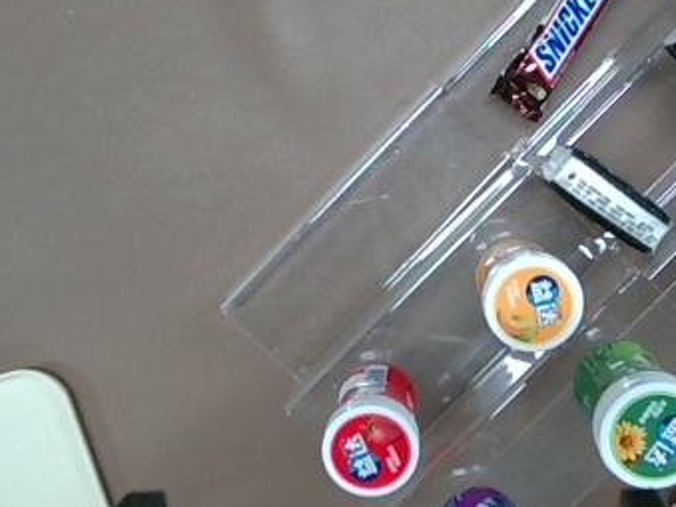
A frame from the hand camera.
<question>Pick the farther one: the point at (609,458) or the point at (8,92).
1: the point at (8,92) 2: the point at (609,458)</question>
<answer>1</answer>
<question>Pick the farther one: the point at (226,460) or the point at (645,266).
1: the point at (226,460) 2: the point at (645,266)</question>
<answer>1</answer>
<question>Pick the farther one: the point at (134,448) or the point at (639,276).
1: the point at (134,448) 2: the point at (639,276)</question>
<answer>1</answer>
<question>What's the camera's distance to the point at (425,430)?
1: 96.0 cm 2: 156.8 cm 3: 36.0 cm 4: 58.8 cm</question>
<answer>4</answer>
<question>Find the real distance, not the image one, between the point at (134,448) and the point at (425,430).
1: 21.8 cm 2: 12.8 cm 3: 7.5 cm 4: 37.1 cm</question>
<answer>1</answer>
